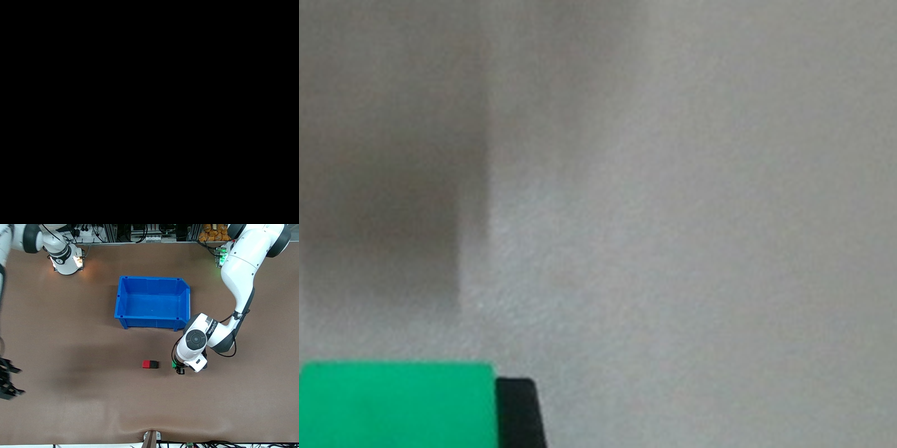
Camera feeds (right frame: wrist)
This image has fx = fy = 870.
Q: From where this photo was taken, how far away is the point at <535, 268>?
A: Close to 20.2 centimetres.
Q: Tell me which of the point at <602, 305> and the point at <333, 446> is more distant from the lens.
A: The point at <602, 305>, it's more distant.
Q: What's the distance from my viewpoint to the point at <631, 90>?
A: Roughly 19.1 centimetres from the viewpoint.
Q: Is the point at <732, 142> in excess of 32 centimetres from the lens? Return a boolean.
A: false
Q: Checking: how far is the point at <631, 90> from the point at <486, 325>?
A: I'd say 6.4 centimetres.
